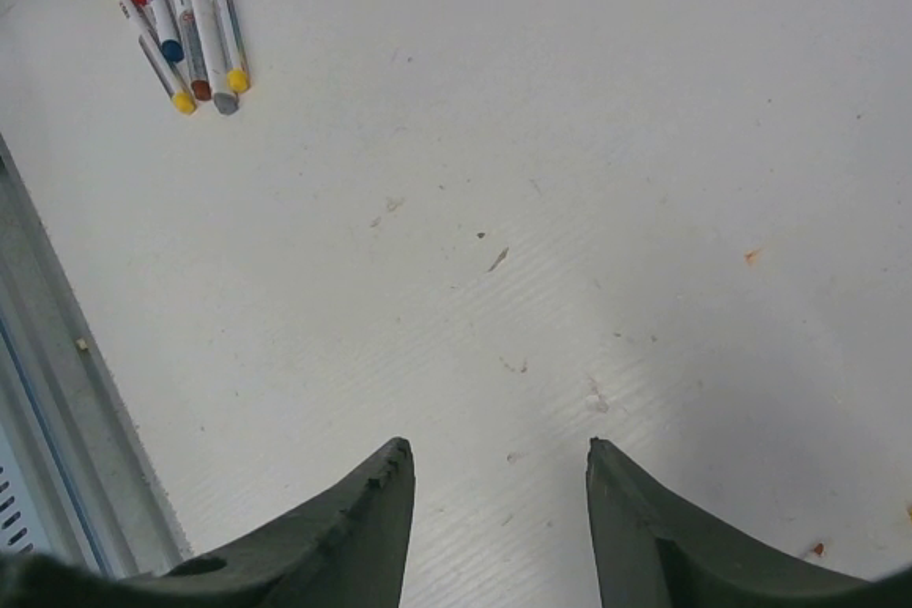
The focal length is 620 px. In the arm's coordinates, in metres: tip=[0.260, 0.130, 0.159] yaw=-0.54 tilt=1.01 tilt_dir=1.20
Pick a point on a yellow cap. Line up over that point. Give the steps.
Yellow cap: pixel (237, 77)
Going straight down, the gripper lands at: (584, 450)
Error right in the picture ≈ -0.197 m
Error up in the picture ≈ 0.212 m
Picture right, in the arm's axes = (cos(yaw), sin(yaw)) = (cos(-0.54), sin(-0.54)) = (0.858, -0.514)
Picture up, in the arm's axes = (-sin(yaw), cos(yaw)) = (0.514, 0.858)
Move = error right * picture right + error up * picture up = -0.197 * (0.858, -0.514) + 0.212 * (0.514, 0.858) = (-0.060, 0.283) m
Target = tip + move = (0.260, 0.130) + (-0.060, 0.283) = (0.200, 0.413) m
Distance to move = sqrt((-0.060)^2 + 0.283^2) = 0.289 m
Lined up to begin with (within 0.02 m)? 0.289 >= 0.02, so no
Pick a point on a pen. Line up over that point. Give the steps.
Pen: pixel (232, 38)
Going straight down, the gripper lands at: (584, 450)
Error right in the picture ≈ -0.202 m
Error up in the picture ≈ 0.238 m
Picture right, in the arm's axes = (cos(yaw), sin(yaw)) = (cos(-0.54), sin(-0.54)) = (0.858, -0.514)
Picture up, in the arm's axes = (-sin(yaw), cos(yaw)) = (0.514, 0.858)
Move = error right * picture right + error up * picture up = -0.202 * (0.858, -0.514) + 0.238 * (0.514, 0.858) = (-0.051, 0.308) m
Target = tip + move = (0.260, 0.130) + (-0.051, 0.308) = (0.209, 0.438) m
Distance to move = sqrt((-0.051)^2 + 0.308^2) = 0.312 m
Lined up to begin with (within 0.02 m)? 0.312 >= 0.02, so no
